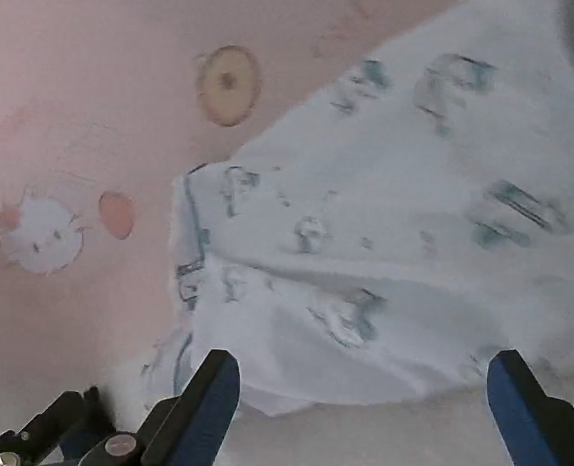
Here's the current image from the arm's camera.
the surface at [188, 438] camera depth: 8 centimetres
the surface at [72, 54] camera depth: 40 centimetres
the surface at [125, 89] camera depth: 42 centimetres
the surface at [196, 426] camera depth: 9 centimetres
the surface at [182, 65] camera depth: 38 centimetres
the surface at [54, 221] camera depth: 57 centimetres
